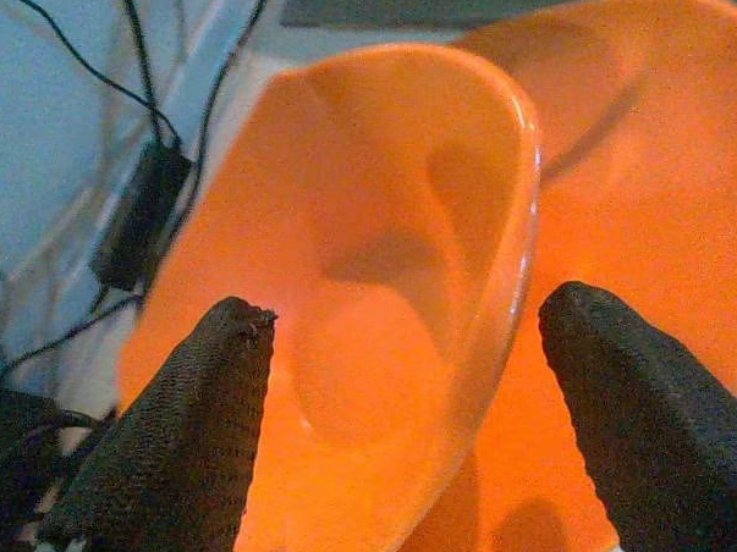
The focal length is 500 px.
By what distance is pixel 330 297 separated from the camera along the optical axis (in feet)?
0.756

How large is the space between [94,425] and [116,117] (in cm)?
26.3

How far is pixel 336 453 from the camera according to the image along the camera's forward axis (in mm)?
194

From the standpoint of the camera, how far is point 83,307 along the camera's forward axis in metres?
0.473

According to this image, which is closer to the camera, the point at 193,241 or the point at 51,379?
the point at 193,241

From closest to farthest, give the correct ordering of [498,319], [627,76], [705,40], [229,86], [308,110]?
[498,319], [705,40], [627,76], [308,110], [229,86]

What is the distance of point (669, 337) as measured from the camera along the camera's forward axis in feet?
0.246

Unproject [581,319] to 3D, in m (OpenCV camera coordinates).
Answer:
(0.037, 0.008, 0.085)

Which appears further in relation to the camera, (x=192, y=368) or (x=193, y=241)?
(x=193, y=241)

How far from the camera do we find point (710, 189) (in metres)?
0.134

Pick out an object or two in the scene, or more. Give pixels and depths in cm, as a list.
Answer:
- orange bowl (378, 232): 21.6 cm
- wider orange dish (658, 172): 14.8 cm

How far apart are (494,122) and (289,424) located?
0.151m

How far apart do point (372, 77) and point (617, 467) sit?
14.9 centimetres

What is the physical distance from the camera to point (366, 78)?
0.592ft

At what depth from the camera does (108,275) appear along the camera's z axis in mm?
435

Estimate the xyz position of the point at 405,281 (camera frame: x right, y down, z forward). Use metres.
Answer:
(0.015, 0.003, 0.205)

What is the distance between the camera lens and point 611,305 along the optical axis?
84 millimetres

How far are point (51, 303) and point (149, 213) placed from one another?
0.463ft
